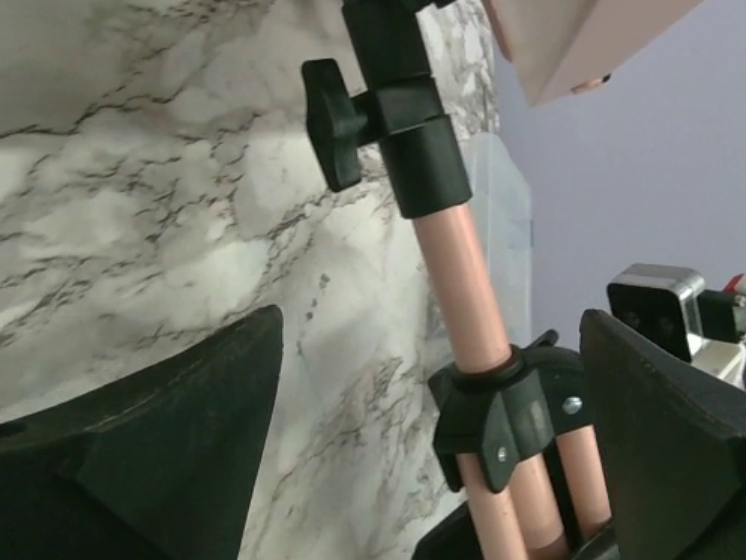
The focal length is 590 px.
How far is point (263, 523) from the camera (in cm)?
23.7
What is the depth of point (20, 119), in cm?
15.4
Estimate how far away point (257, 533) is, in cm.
23.4
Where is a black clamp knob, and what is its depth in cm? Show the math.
Location: (336, 126)
Endpoints: (311, 60), (359, 182)
Size in the image = √((359 - 311)² + (182 - 60)²) = 131 px
Real size ≈ 3.4 cm
Distance from the camera = focal length · real size / size in the image = 590 · 3.4 / 131 = 15.3 cm
